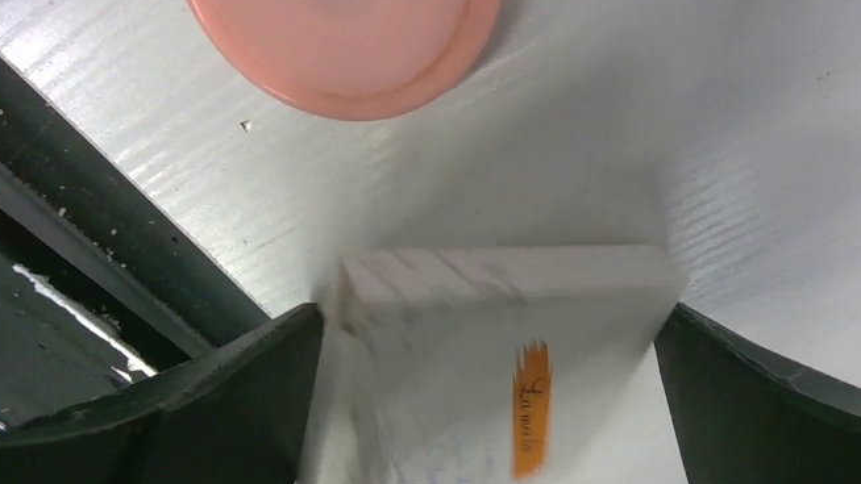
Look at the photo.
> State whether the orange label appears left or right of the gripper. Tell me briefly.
Right.
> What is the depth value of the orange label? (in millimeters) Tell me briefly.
Roughly 129 mm.
